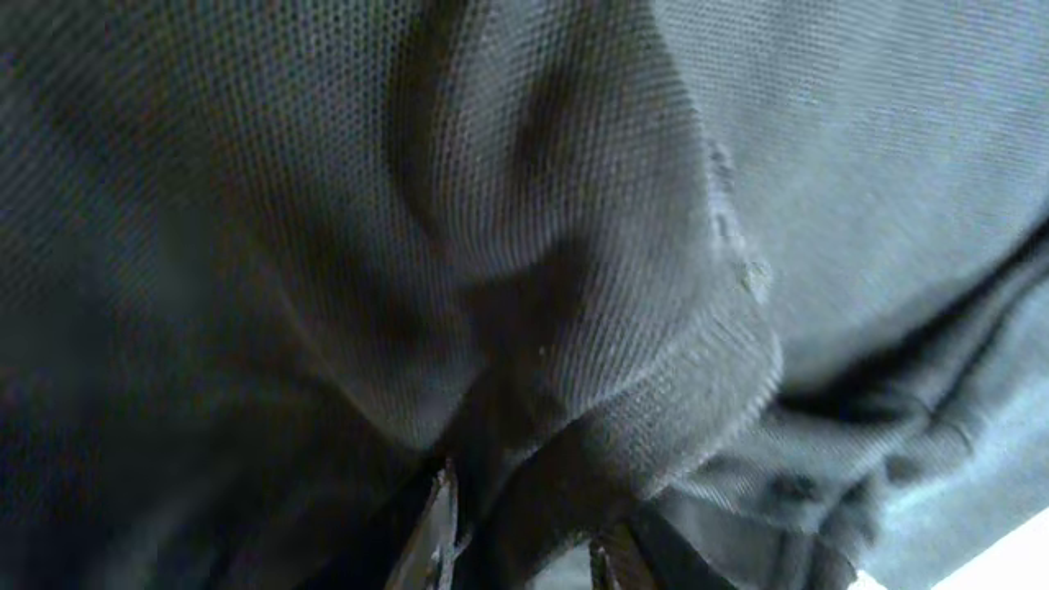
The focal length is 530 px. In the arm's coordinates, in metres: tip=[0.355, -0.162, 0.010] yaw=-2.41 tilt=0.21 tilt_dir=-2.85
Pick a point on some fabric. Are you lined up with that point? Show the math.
Fabric: pixel (489, 235)
Where the gripper would land: (520, 484)
Offset right in the image: about -0.005 m
Offset up in the image: about 0.047 m
Image right, in the arm's axes = (cos(yaw), sin(yaw)) = (cos(-2.41), sin(-2.41)) = (-0.744, -0.668)
Image up, in the arm's axes = (-sin(yaw), cos(yaw)) = (0.668, -0.744)
Move = offset right * image right + offset up * image up = -0.005 * (-0.744, -0.668) + 0.047 * (0.668, -0.744) = (0.035, -0.032) m
Goal = tip + move = (0.355, -0.162) + (0.035, -0.032) = (0.390, -0.194) m
Length of the move = sqrt(0.035^2 + (-0.032)^2) = 0.047 m
Lined up (within 0.02 m)? 0.047 >= 0.02, so no
